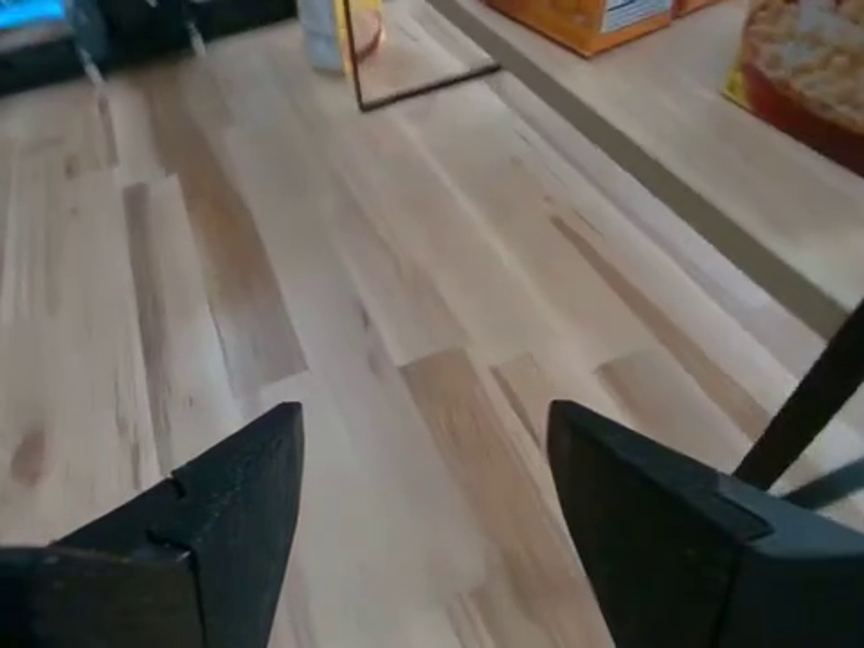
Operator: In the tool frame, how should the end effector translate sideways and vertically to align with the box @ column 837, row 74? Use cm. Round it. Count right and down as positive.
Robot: (11, -6)
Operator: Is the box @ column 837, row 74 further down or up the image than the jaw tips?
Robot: Up.
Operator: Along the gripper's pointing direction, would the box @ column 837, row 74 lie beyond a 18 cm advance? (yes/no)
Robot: No.
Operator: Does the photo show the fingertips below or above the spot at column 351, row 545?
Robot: Above.
